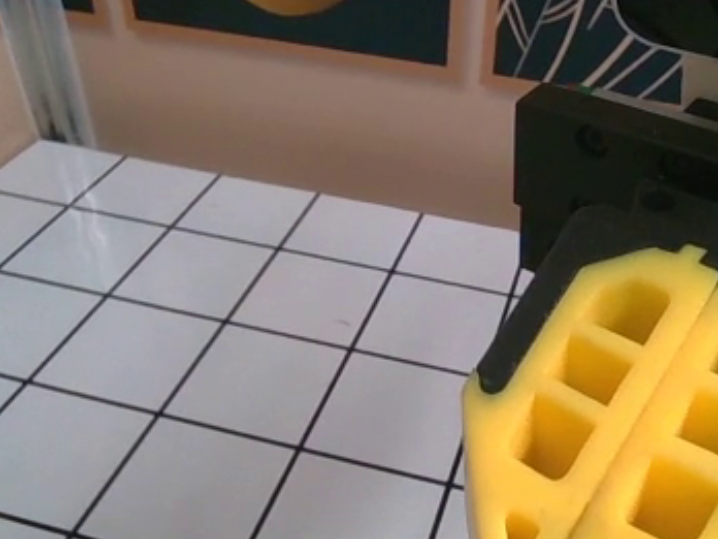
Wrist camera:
| point (9, 168) vs point (393, 288) nearer | Point (393, 288) |
| camera-to-point (714, 89) distance | 145 millimetres |
| point (341, 29) camera range | 758 millimetres |
